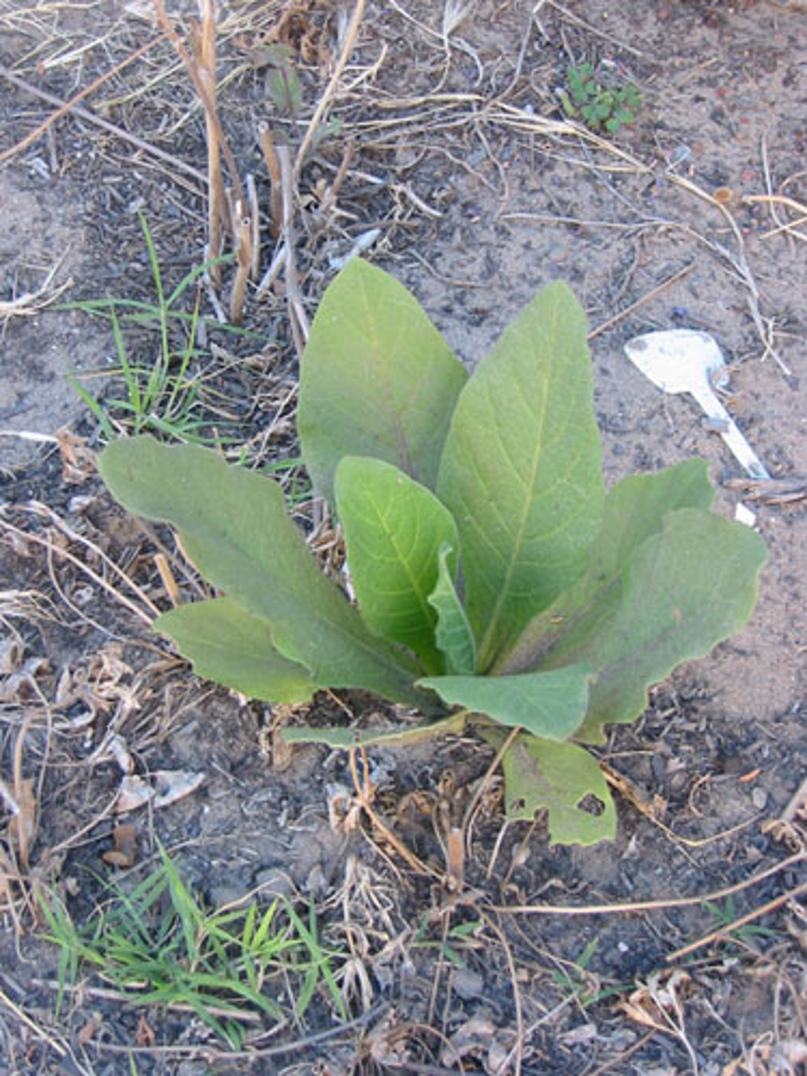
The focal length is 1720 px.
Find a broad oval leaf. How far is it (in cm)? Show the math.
Position in the image: (524, 470)
Endpoints: (489, 668), (554, 285)
Size in pixels = sqrt((554 - 489)**2 + (668 - 285)**2) = 388 px
Physical size ~ 18.5 cm
Distance = focal length * physical size / size in pixels = 1720 * 18.5 / 388 = 82.0 cm
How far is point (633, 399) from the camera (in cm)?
105.0
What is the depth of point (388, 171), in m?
1.17
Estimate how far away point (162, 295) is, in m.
1.07
